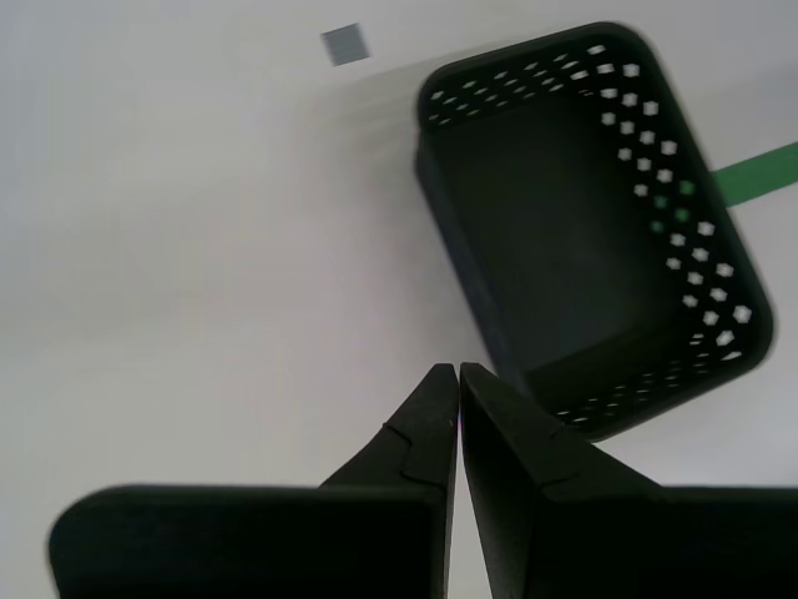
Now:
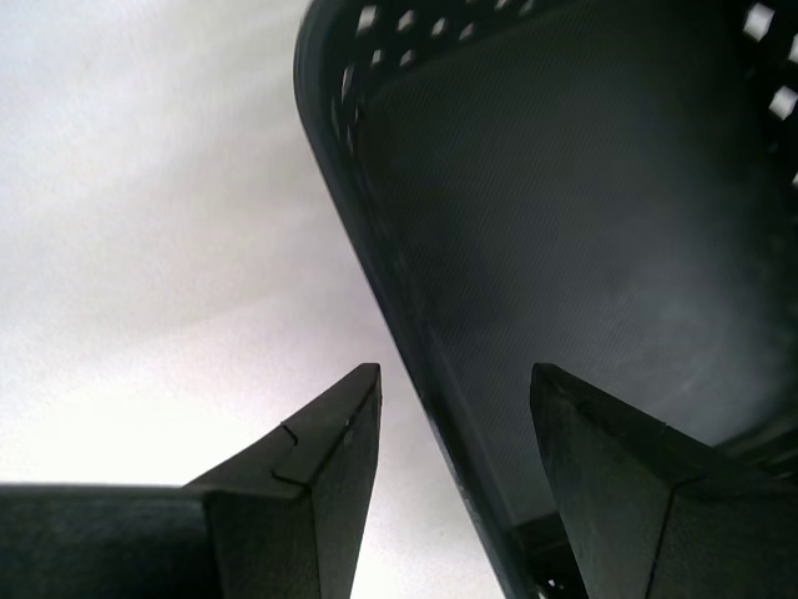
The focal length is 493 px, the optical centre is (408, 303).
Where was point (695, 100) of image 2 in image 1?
[584, 153]
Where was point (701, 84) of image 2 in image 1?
[586, 146]
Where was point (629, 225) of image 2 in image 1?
[556, 211]
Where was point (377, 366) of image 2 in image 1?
on the gripper
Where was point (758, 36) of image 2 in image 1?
[608, 125]
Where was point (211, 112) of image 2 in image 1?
[340, 142]
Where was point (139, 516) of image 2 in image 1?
on the gripper
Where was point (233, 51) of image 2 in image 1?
[354, 115]
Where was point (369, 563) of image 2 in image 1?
hidden
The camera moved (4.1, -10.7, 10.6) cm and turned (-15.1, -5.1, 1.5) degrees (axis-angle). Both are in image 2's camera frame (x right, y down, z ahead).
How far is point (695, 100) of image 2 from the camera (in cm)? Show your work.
Match in image 1: (584, 153)
Lens distortion: small
Without the rotation = (584, 153) rotated by (15.1, 5.1, -1.5) degrees = (656, -22)
Disparity in y = -22 - 100 = -122 px
Pixels from centre = -22 - 303 = -325 px
Depth = (focal length * move down - pixels from centre * move ahead) / disparity = (493 * (-10.7) - (-325) * 10.6) / (-122) = (-5275.1 - (-3445)) / (-122) = -1830.1 / (-122) = 15.0 cm
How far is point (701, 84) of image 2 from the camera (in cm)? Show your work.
Match in image 1: (586, 146)
Lens distortion: small
Without the rotation = (586, 146) rotated by (15.1, 5.1, -1.5) degrees = (660, -31)
Disparity in y = -31 - 84 = -115 px
Pixels from centre = -31 - 303 = -334 px
Depth = (focal length * move down - pixels from centre * move ahead) / disparity = (493 * (-10.7) - (-334) * 10.6) / (-115) = (-5275.1 - (-3540.4)) / (-115) = -1734.7 / (-115) = 15.1 cm
